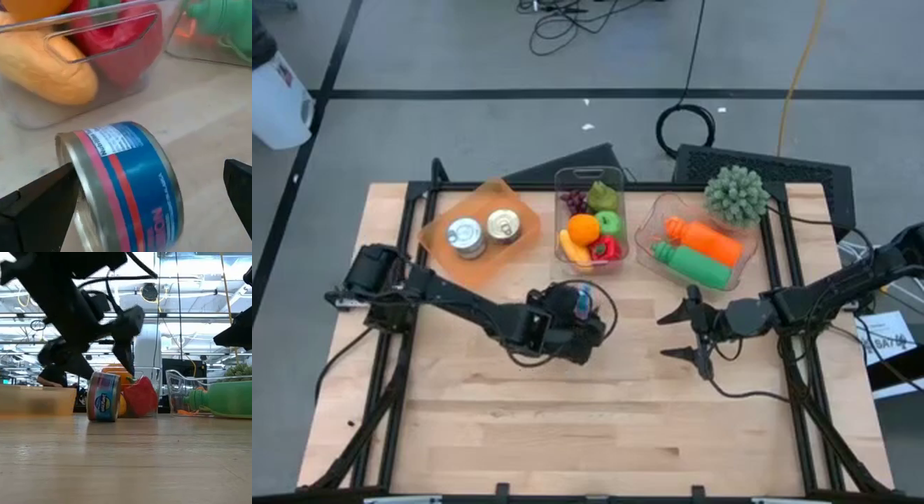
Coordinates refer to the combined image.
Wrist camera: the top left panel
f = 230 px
The blue-and-red can located at [120, 183] sits 0.02 m from the gripper's fingertips.
